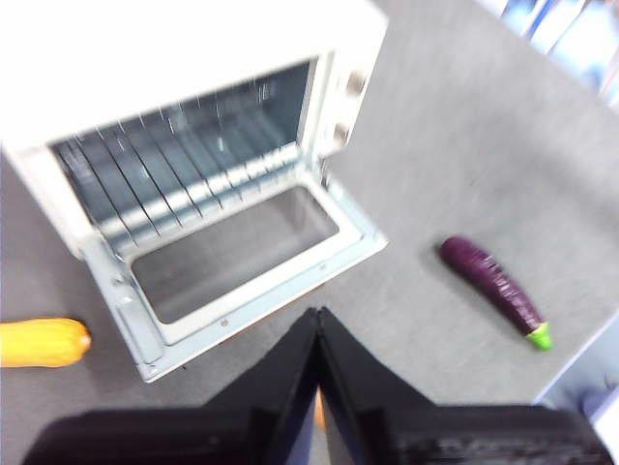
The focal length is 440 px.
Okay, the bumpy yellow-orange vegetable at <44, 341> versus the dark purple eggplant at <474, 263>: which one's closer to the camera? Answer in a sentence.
Looking at the bumpy yellow-orange vegetable at <44, 341> and the dark purple eggplant at <474, 263>, what sits nearer the lens is the bumpy yellow-orange vegetable.
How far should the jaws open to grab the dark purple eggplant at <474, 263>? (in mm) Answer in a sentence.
The breadth of the dark purple eggplant at <474, 263> is about 35 millimetres.
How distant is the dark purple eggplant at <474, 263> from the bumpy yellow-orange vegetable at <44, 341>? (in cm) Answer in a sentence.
As the crow flies, the bumpy yellow-orange vegetable at <44, 341> to the dark purple eggplant at <474, 263> is 45.9 centimetres.
